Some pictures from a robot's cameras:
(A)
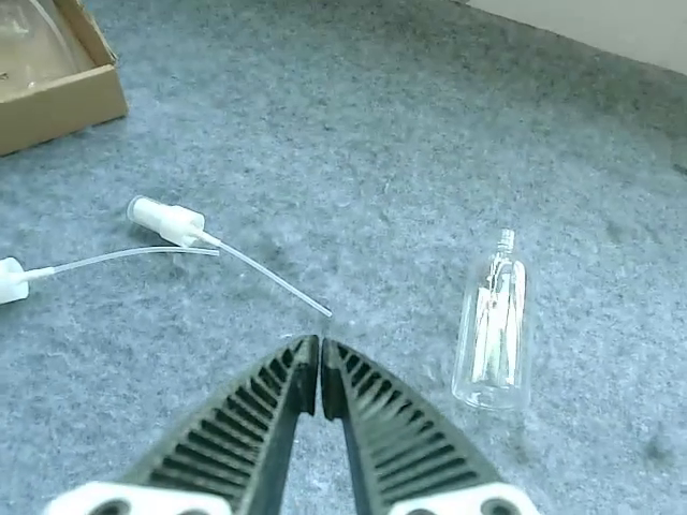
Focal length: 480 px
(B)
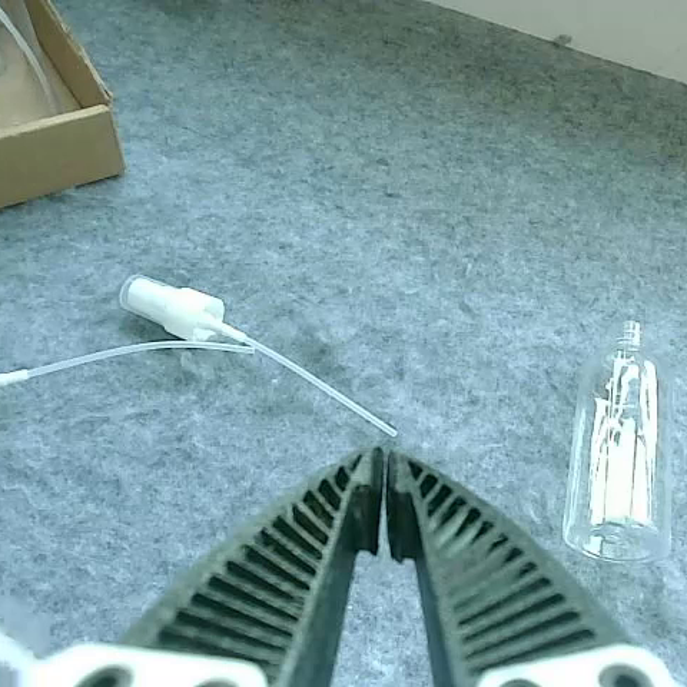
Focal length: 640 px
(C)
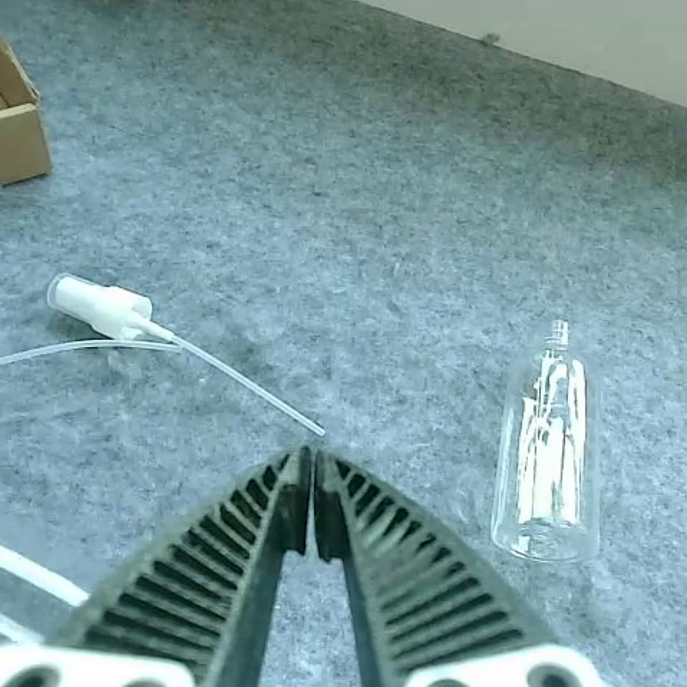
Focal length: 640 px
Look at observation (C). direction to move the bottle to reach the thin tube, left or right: left
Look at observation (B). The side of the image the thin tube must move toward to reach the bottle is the right.
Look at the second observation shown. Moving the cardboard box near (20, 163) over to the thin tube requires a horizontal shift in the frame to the right.
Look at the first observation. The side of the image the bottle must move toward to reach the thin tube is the left.
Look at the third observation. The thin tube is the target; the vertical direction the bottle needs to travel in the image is up.
